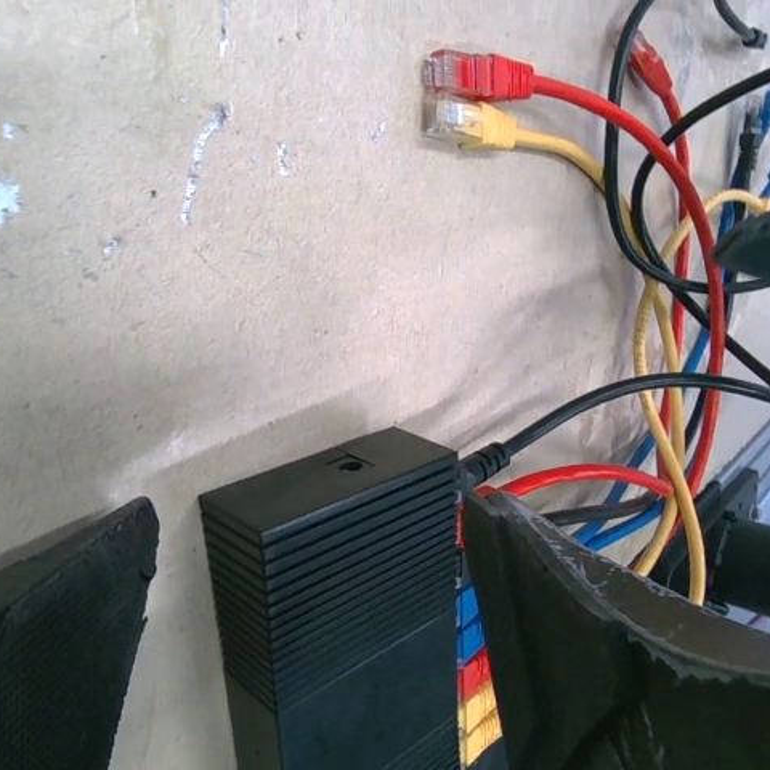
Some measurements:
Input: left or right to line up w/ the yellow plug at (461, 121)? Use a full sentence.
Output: In this image, the yellow plug at (461, 121) sits on the gripper's right.
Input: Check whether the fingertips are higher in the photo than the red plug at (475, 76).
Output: No.
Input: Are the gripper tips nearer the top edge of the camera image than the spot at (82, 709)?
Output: Yes.
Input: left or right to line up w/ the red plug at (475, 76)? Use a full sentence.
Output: In this image, the red plug at (475, 76) sits on the gripper's right.
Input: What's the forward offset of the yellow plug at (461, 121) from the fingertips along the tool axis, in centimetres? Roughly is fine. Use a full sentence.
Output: The gripper's remaining advance to be level with the yellow plug at (461, 121) is 12cm.
